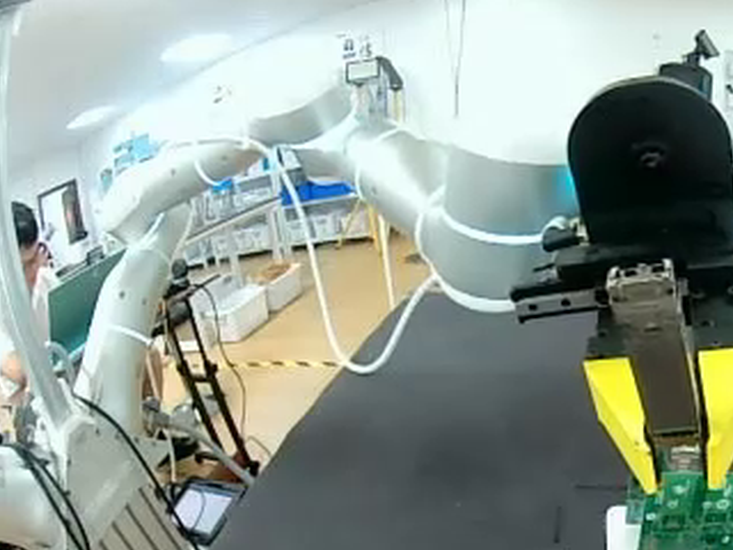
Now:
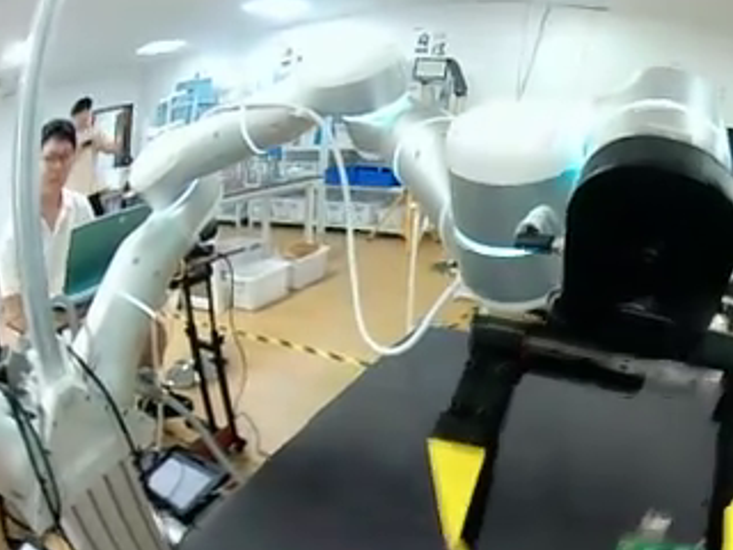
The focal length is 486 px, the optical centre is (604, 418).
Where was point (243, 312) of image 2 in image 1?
[230, 344]
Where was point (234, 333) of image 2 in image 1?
[226, 365]
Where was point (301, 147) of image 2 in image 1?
[251, 176]
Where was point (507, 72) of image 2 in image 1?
[438, 57]
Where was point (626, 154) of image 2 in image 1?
moved
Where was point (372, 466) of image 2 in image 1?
[387, 422]
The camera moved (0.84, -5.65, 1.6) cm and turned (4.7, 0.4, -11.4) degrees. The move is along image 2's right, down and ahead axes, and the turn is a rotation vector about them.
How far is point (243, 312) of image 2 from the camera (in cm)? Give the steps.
Same point in image 1: (230, 344)
Lens distortion: too large to triangulate
Depth ≈ 232.2 cm
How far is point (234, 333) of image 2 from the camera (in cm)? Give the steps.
Same point in image 1: (226, 365)
Lens distortion: too large to triangulate
Depth ≈ 210.3 cm
